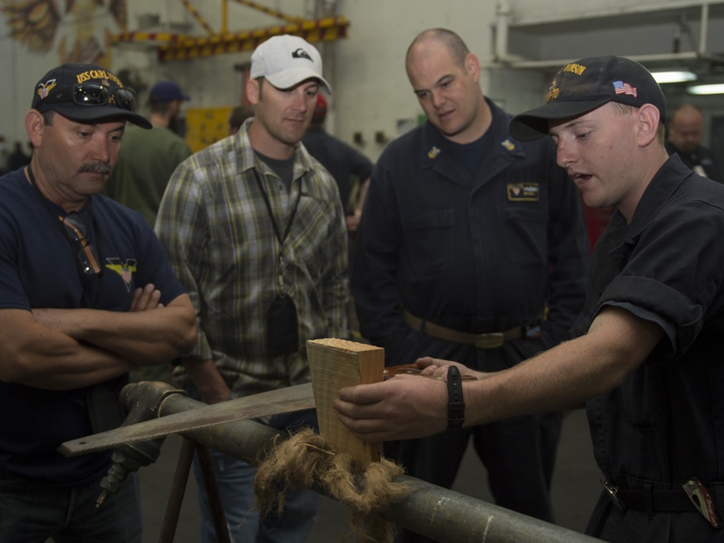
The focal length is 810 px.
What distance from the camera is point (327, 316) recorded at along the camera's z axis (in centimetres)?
314

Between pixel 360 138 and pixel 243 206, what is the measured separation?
683 centimetres

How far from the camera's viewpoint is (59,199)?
2.17 metres

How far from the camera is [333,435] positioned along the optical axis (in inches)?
55.5

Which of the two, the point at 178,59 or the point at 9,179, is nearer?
the point at 9,179

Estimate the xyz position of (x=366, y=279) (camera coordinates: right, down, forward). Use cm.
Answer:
(2, 3, 313)

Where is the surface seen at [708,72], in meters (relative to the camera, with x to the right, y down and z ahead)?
(3.46, -1.99, 8.09)

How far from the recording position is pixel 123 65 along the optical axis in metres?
12.5

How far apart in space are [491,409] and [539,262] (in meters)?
1.58

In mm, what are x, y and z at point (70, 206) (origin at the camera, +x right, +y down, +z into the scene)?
(-791, -176, 2195)

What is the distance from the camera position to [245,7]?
10.6 metres

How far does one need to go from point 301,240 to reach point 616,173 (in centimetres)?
145

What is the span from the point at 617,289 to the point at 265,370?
1675mm

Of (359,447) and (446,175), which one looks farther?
(446,175)

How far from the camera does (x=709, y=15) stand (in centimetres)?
771

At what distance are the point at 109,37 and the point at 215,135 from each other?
3124 mm

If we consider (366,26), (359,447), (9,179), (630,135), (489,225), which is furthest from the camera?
(366,26)

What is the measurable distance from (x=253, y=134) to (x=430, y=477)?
4.68 feet

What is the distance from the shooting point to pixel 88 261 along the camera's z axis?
219cm

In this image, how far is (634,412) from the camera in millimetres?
1751

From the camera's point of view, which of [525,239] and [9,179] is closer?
[9,179]

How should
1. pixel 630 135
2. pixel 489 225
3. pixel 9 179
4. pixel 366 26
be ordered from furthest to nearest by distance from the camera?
pixel 366 26 > pixel 489 225 > pixel 9 179 > pixel 630 135

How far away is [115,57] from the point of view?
1284cm
